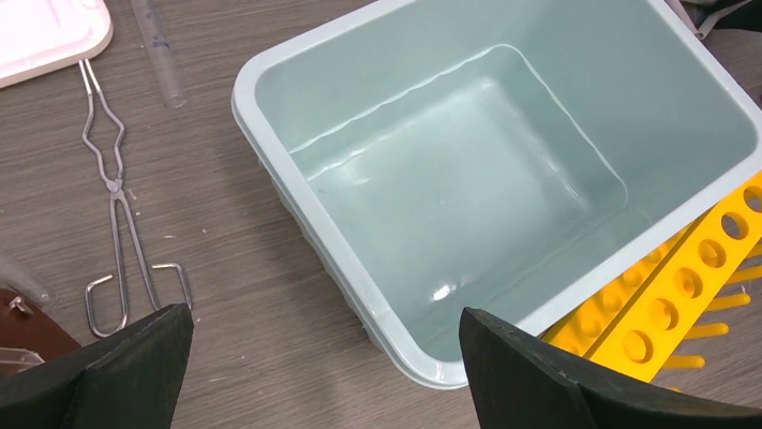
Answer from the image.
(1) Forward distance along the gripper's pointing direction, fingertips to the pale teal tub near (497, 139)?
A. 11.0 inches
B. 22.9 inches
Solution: A.
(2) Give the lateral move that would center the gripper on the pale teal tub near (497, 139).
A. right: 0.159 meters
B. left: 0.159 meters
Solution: A.
